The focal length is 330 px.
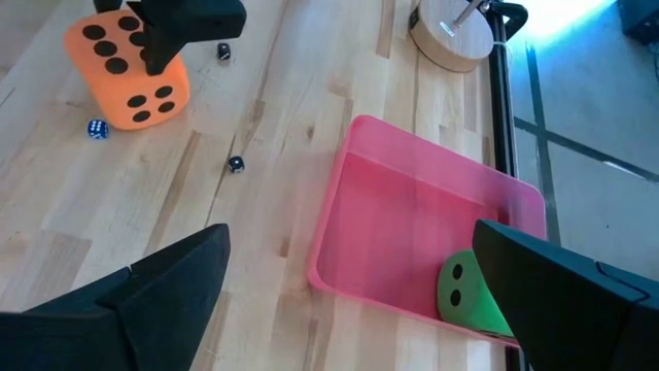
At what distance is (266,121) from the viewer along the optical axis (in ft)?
1.312

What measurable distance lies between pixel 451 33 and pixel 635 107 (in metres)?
2.680

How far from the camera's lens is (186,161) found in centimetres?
35.3

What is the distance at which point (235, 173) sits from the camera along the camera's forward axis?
0.364 m

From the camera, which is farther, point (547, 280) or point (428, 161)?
point (428, 161)

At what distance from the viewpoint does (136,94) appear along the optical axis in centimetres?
30.5

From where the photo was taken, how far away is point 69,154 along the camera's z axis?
1.048 feet

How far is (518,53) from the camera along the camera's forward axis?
2.171 m

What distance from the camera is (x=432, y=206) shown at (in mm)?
430

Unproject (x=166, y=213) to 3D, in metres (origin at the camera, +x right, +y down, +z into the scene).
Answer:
(-0.158, 0.029, 0.328)

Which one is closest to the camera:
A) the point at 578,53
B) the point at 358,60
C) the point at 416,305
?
the point at 416,305

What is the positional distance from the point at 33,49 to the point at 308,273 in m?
0.364

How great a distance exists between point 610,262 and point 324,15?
6.579 feet

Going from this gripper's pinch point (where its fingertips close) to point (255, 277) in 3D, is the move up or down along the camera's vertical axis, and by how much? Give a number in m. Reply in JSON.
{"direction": "down", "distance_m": 0.074}

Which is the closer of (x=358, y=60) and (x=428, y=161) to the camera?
(x=428, y=161)

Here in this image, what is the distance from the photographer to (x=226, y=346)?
303mm

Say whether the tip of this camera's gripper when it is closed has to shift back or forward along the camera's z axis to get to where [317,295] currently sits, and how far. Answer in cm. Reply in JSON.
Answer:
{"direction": "forward", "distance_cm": 23.6}

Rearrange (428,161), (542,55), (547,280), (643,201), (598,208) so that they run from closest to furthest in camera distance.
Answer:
(547,280) → (428,161) → (598,208) → (643,201) → (542,55)

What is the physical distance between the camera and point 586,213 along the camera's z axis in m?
1.789

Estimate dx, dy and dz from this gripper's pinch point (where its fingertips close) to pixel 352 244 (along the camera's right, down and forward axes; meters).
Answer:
(0.016, 0.049, 0.268)

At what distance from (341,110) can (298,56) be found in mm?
95

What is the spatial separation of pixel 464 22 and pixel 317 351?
0.527 meters

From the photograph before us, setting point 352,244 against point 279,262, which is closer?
point 279,262

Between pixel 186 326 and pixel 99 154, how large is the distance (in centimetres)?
31.8

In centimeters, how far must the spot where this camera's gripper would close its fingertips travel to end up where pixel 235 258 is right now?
25.2

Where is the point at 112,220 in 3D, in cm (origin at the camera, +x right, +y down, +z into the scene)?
(-20.0, 3.4, 31.1)

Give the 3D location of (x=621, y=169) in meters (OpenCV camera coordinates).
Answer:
(1.772, -0.086, 2.021)
